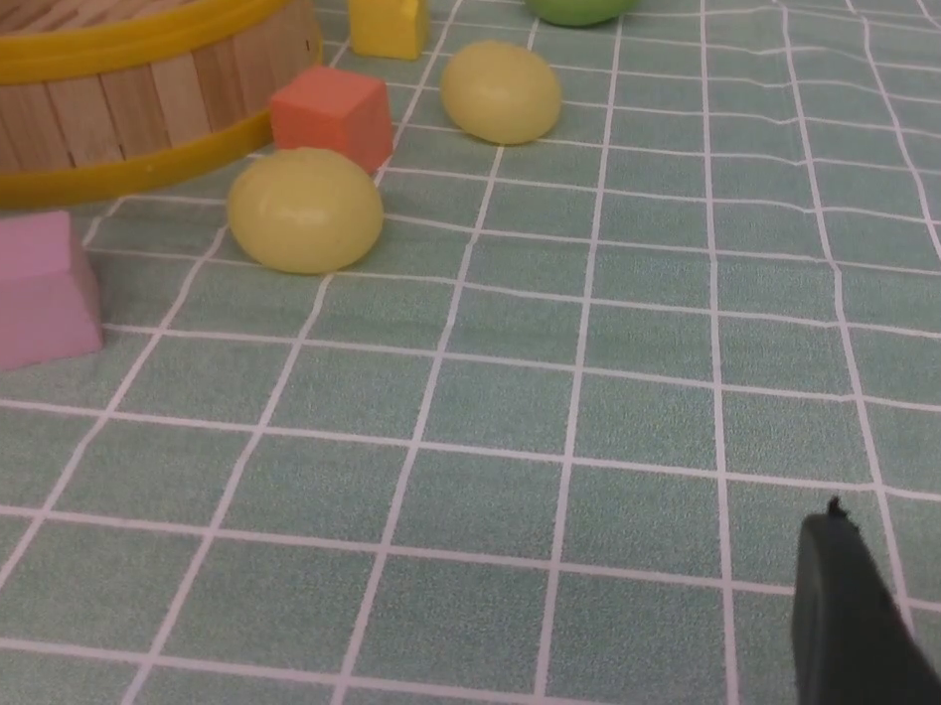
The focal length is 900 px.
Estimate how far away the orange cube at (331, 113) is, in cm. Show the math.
Physical span ~ 5.2 cm
Edges: (273, 98), (393, 130)
Span in the image = sqrt((393 - 273)**2 + (130 - 98)**2) = 124 px
Depth = focal length * physical span / span in the image = 900 * 5.2 / 124 = 37.7 cm
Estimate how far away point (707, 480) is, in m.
0.27
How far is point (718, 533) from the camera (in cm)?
25.3
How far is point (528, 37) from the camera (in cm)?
50.9
